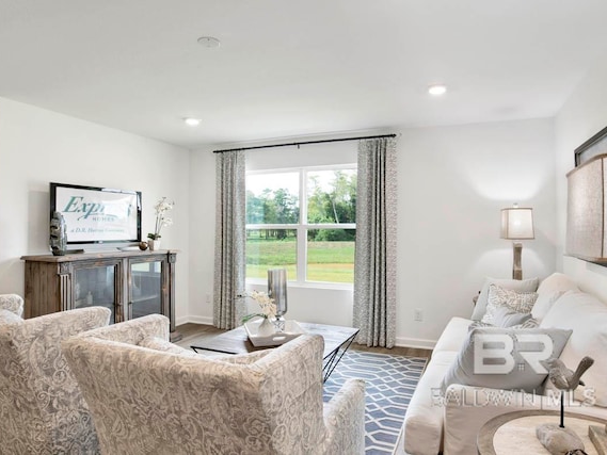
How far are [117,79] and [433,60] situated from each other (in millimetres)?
2321

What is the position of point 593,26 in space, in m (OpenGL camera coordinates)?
(1.63, 1.14, -2.16)

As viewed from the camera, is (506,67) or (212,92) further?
(212,92)

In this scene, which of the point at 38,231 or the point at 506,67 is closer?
the point at 506,67

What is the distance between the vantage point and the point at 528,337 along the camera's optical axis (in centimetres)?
167

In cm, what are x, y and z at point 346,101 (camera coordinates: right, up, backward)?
(38, 113, -351)

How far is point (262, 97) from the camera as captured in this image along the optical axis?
3.41 metres

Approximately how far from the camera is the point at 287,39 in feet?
7.81

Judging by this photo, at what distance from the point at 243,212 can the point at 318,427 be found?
405cm

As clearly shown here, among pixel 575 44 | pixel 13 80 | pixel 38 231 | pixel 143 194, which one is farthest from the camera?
pixel 143 194

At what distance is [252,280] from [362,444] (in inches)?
143

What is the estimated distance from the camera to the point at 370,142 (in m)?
4.41

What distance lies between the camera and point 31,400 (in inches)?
62.1

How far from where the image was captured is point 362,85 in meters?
3.11

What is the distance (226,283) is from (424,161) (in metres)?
2.89

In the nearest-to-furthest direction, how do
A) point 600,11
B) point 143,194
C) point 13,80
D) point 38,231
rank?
point 600,11 → point 13,80 → point 38,231 → point 143,194

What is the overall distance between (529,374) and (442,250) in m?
2.64

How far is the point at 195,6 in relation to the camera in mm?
2040

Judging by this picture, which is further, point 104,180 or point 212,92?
point 104,180

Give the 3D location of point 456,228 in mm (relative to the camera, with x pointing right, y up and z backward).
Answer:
(1637, -11, -4169)

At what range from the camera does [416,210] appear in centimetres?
432

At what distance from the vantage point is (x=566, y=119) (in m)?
3.37

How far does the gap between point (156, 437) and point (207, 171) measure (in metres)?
4.61
